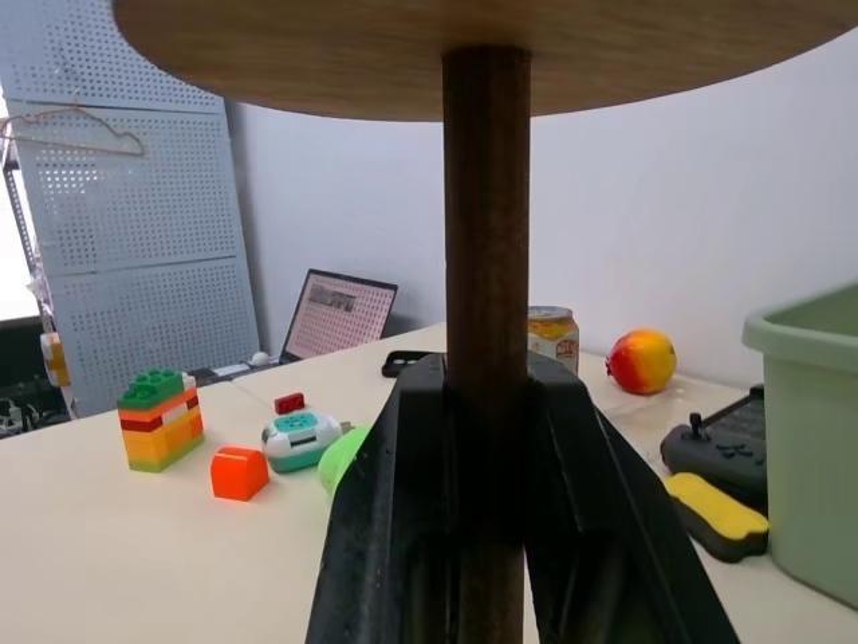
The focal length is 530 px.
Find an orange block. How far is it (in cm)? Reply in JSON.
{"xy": [239, 468], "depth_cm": 42.4}
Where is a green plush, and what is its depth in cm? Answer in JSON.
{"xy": [329, 468], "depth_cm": 38.9}
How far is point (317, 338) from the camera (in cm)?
121.9
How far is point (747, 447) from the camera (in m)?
0.399
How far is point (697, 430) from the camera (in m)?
0.419
